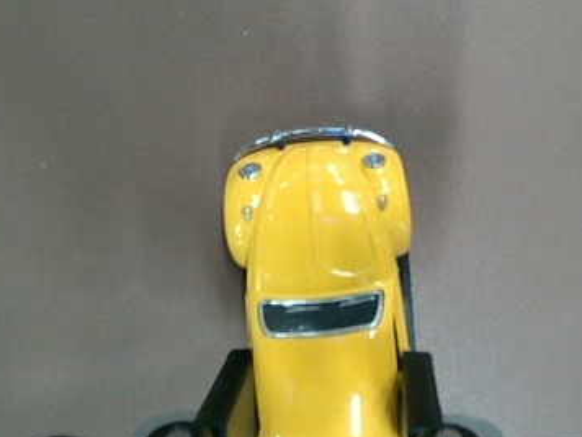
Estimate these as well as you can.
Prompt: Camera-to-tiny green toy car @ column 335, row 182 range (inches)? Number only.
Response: Can't see any tiny green toy car

Prompt: Find the depth of the yellow beetle car @ column 319, row 305. In inches, please. Number only.
Response: 5.8

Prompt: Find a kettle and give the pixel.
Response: Not in view

Prompt: Which of the surface at column 296, row 324 and the surface at column 424, row 259 is at the front, depth-wise?
Response: surface at column 296, row 324

Prompt: Using depth, how far is the surface at column 224, row 69 from the surface at column 218, row 182 (inches)? Number only.
Response: 1.2

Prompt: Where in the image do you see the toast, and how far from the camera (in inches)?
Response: No toast in view

